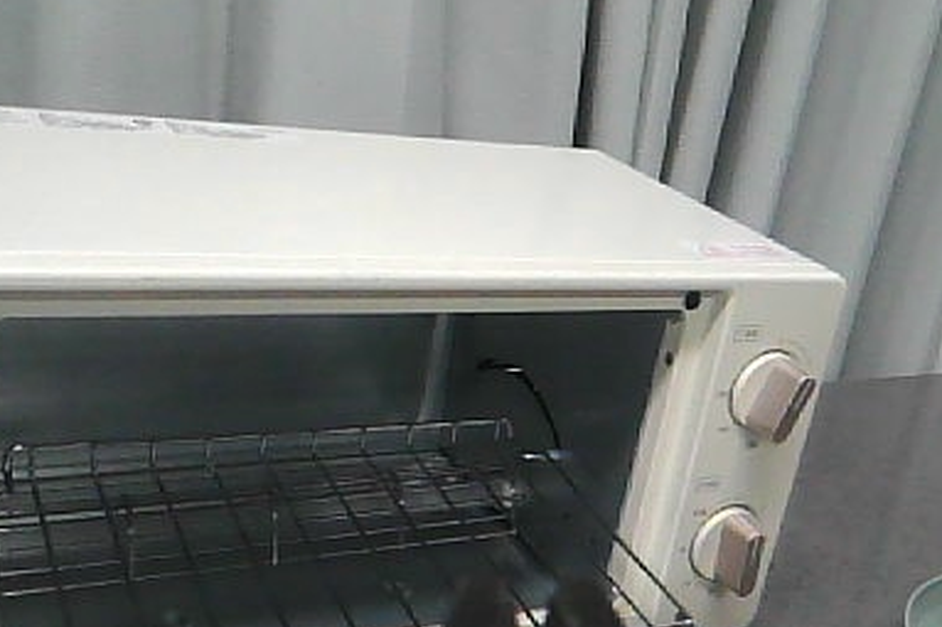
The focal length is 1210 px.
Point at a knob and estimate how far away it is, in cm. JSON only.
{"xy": [726, 547], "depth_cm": 52.1}
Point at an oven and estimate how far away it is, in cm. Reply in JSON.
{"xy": [225, 392], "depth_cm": 63.0}
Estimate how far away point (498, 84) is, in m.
0.76
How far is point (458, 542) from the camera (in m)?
0.58
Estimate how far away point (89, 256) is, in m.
0.36
